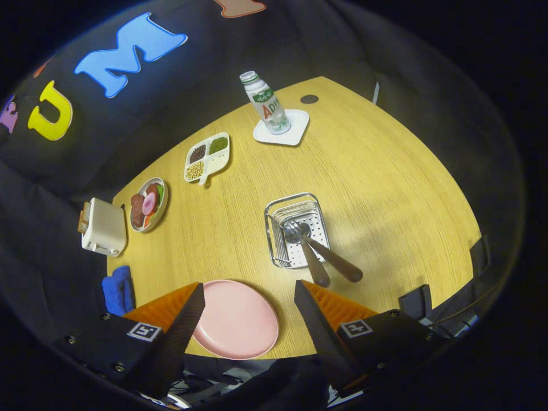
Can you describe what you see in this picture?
A gripper hovers over a light wooden table holding a pink plate, a wire basket with utensils, a bottle on a white coaster, dishes of food, a small white toaster and a blue cloth, with colorful letters on a dark backdrop behind.
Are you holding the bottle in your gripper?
No, it isn't in the gripper.
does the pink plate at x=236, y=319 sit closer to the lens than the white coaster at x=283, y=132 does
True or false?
true
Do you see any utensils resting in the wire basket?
Yes, there are.
